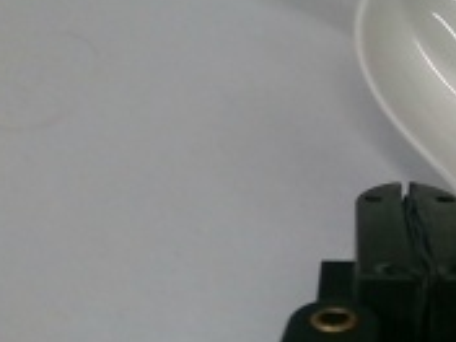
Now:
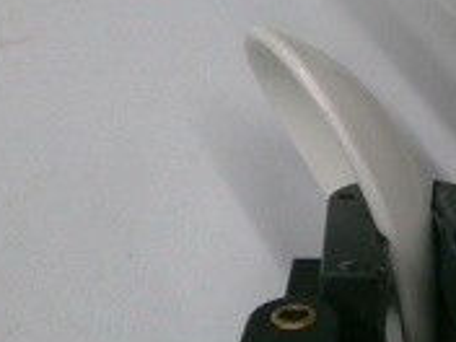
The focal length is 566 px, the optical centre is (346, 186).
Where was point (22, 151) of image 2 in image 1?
[89, 189]
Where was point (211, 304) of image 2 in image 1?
[272, 244]
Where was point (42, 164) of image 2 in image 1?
[108, 193]
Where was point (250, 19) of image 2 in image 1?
[234, 43]
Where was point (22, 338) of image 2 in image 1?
[132, 318]
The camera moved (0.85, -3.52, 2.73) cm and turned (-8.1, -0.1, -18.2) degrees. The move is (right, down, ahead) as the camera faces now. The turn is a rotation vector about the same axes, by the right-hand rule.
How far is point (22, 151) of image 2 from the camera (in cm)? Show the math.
Match in image 1: (89, 189)
Lens distortion: small
With the camera's turn undone = (89, 189) rotated by (8.1, 0.1, 18.2) degrees = (110, 28)
Parallax in y = 28 - 151 = -123 px
Pixels from centre = 28 - 186 = -158 px
Depth = (focal length * move down - pixels from centre * move ahead) / parallax = (566 * (-3.52) - (-158) * 2.73) / (-123) = (-1992.32 - (-431.34)) / (-123) = -1560.98 / (-123) = 12.7 cm
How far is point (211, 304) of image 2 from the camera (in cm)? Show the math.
Match in image 1: (272, 244)
Lens distortion: small
With the camera's turn undone = (272, 244) rotated by (8.1, 0.1, 18.2) degrees = (271, 139)
Parallax in y = 139 - 304 = -165 px
Pixels from centre = 139 - 186 = -47 px
Depth = (focal length * move down - pixels from centre * move ahead) / parallax = (566 * (-3.52) - (-47) * 2.73) / (-165) = (-1992.32 - (-128.31)) / (-165) = -1864.01 / (-165) = 11.3 cm
